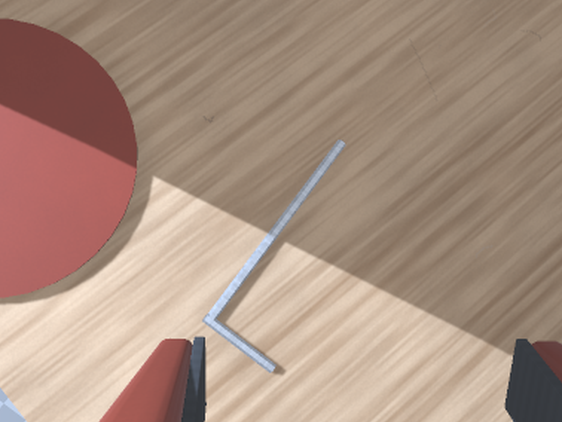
- How far does the hex key located at (257, 257) lie from the point of view of this shot?
- 210 mm.
- How far away does the spot at pixel (280, 67) sit from the point where this was shot?
- 219 mm.
- Of the spot at pixel (440, 223) and the spot at pixel (63, 237), which has the smaller depth?
- The spot at pixel (63, 237).
